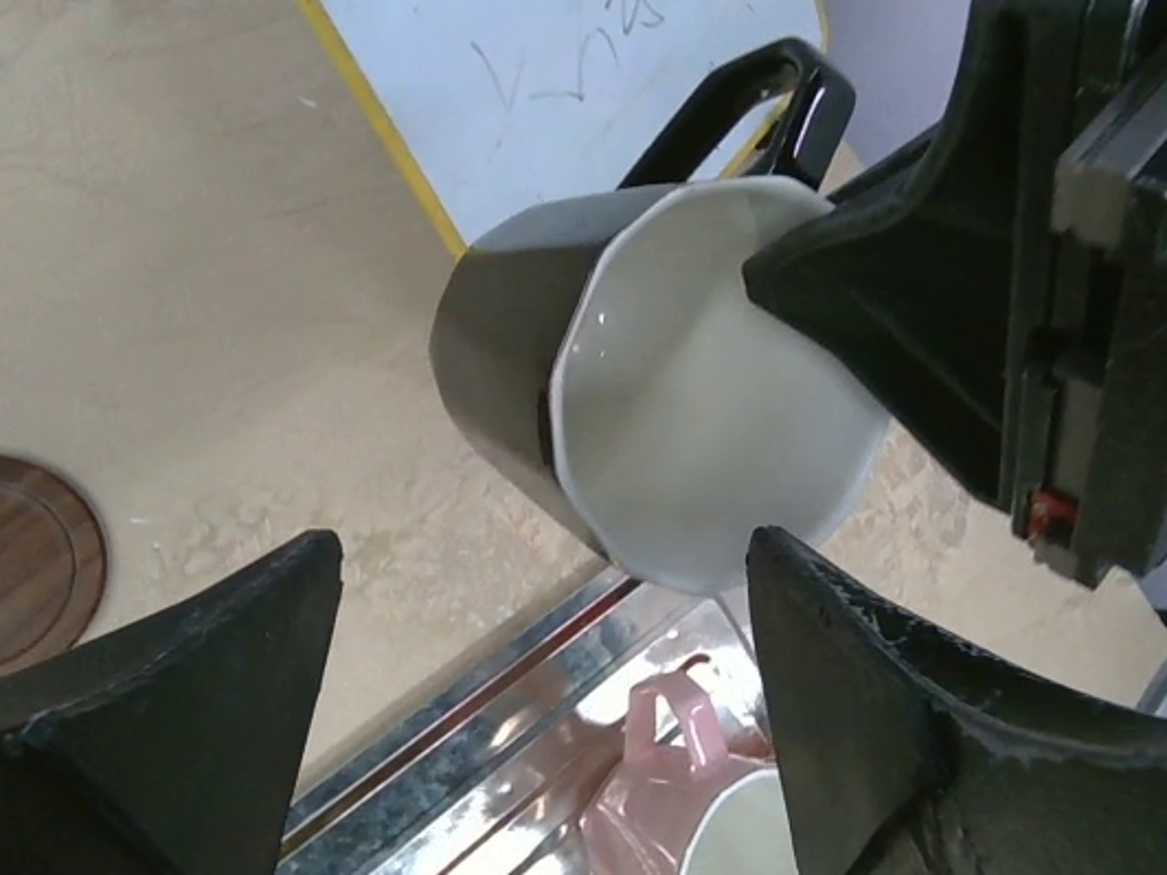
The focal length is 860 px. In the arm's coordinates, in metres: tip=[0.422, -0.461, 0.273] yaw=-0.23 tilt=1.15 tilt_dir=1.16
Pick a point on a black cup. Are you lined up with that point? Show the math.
Black cup: at (518, 283)
Going straight down, the gripper lands at: (349, 608)
Error right in the picture ≈ -0.001 m
Error up in the picture ≈ 0.054 m
Picture right, in the arm's axes = (cos(yaw), sin(yaw)) = (cos(-0.23), sin(-0.23)) = (0.974, -0.228)
Picture up, in the arm's axes = (-sin(yaw), cos(yaw)) = (0.228, 0.974)
Move = error right * picture right + error up * picture up = -0.001 * (0.974, -0.228) + 0.054 * (0.228, 0.974) = (0.011, 0.053) m
Target = tip + move = (0.422, -0.461) + (0.011, 0.053) = (0.433, -0.408) m
Length of the move = sqrt(0.011^2 + 0.053^2) = 0.054 m
Lined up (within 0.02 m)? 0.054 >= 0.02, so no
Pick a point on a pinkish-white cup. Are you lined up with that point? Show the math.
Pinkish-white cup: at (683, 827)
Going straight down, the gripper lands at: (349, 608)
Error right in the picture ≈ 0.104 m
Error up in the picture ≈ -0.076 m
Picture right, in the arm's axes = (cos(yaw), sin(yaw)) = (cos(-0.23), sin(-0.23)) = (0.974, -0.228)
Picture up, in the arm's axes = (-sin(yaw), cos(yaw)) = (0.228, 0.974)
Move = error right * picture right + error up * picture up = 0.104 * (0.974, -0.228) + (-0.076) * (0.228, 0.974) = (0.084, -0.098) m
Target = tip + move = (0.422, -0.461) + (0.084, -0.098) = (0.506, -0.559) m
Length of the move = sqrt(0.084^2 + (-0.098)^2) = 0.129 m
Lined up (within 0.02 m)? 0.129 >= 0.02, so no
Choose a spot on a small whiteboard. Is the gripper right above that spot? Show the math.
Small whiteboard: at (518, 20)
Going straight down, the gripper lands at: (349, 608)
Error right in the picture ≈ 0.035 m
Error up in the picture ≈ 0.227 m
Picture right, in the arm's axes = (cos(yaw), sin(yaw)) = (cos(-0.23), sin(-0.23)) = (0.974, -0.228)
Picture up, in the arm's axes = (-sin(yaw), cos(yaw)) = (0.228, 0.974)
Move = error right * picture right + error up * picture up = 0.035 * (0.974, -0.228) + 0.227 * (0.228, 0.974) = (0.086, 0.213) m
Target = tip + move = (0.422, -0.461) + (0.086, 0.213) = (0.508, -0.248) m
Length of the move = sqrt(0.086^2 + 0.213^2) = 0.230 m
Lined up (within 0.02 m)? 0.230 >= 0.02, so no
